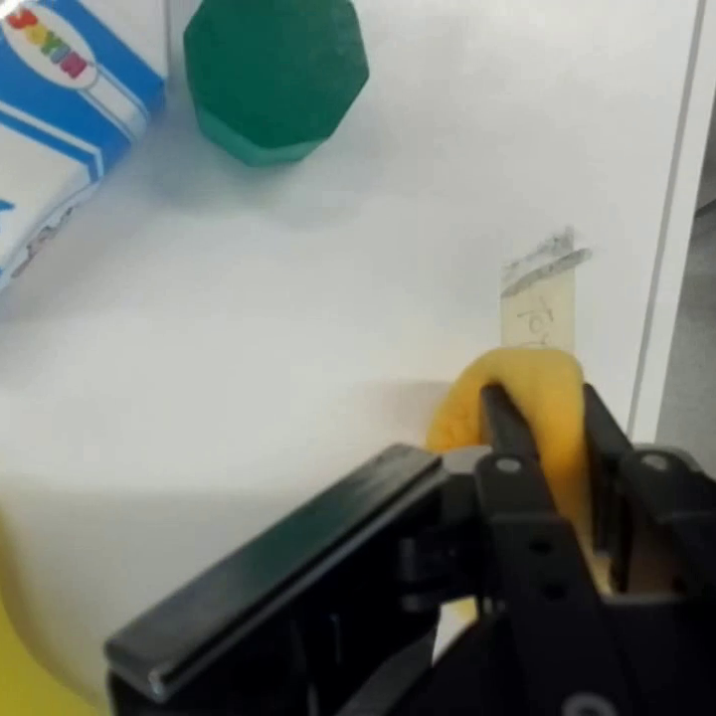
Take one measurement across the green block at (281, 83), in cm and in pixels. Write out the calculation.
True span ≈ 3.9 cm
Endpoints: (187, 83), (365, 83)
Span in the image = 365 - 187 = 178 px
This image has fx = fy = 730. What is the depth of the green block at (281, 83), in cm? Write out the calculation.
Depth = focal length * true span / span in the image = 730 * 3.9 / 178 = 16.0 cm
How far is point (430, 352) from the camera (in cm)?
22.9
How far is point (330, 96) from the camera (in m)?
0.17
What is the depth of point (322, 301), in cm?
21.7
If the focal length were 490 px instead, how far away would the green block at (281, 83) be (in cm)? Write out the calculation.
Depth = focal length * true span / span in the image = 490 * 3.9 / 178 = 10.7 cm
